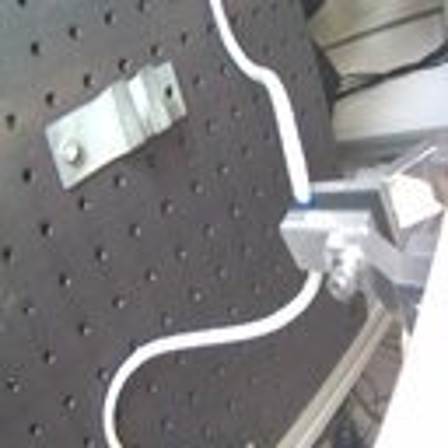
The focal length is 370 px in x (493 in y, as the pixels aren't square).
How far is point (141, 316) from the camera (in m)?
0.228
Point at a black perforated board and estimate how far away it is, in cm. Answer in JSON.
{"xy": [176, 232], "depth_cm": 24.3}
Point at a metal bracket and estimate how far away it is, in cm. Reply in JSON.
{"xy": [106, 127], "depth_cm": 20.9}
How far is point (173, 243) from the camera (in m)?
0.241
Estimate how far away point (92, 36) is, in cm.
20.5
